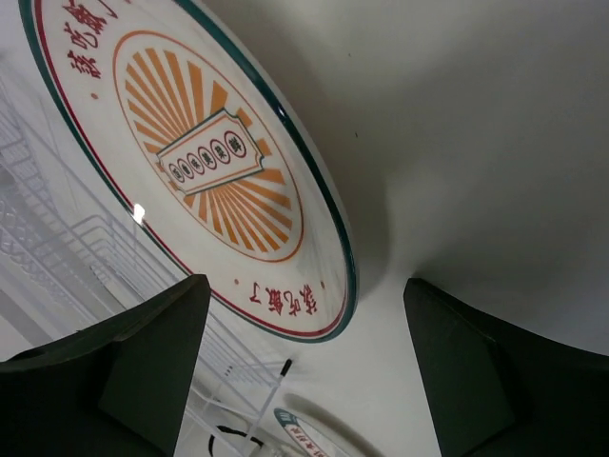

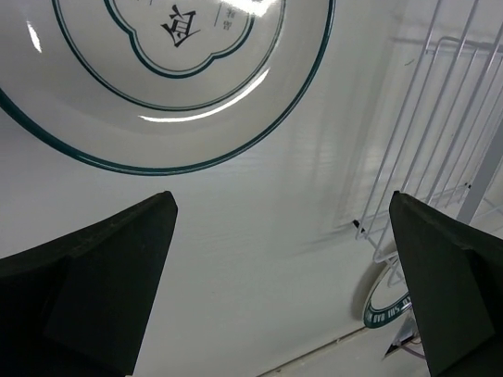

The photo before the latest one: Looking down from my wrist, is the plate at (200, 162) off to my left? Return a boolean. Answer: True
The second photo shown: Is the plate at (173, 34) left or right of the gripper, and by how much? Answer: Should be 2.3 in to the left.
